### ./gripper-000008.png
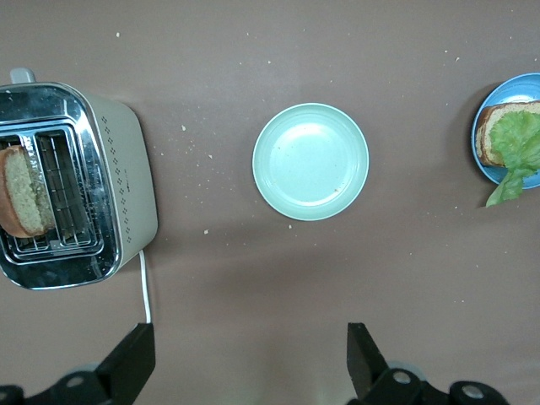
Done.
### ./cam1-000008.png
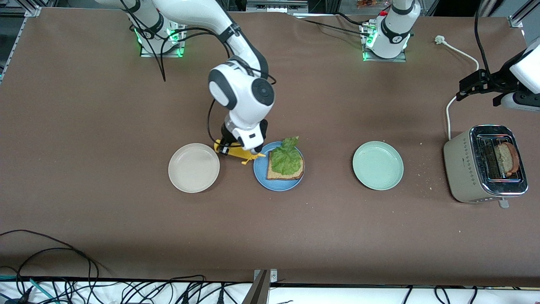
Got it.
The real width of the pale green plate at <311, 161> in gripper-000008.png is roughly 0.20 m.
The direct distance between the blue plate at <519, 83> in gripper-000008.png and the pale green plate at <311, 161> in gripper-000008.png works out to 0.39 m.
